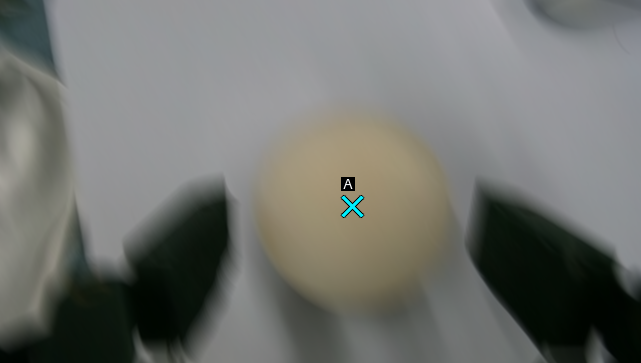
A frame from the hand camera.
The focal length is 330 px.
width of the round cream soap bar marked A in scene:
6.3 cm
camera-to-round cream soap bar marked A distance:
10.4 cm
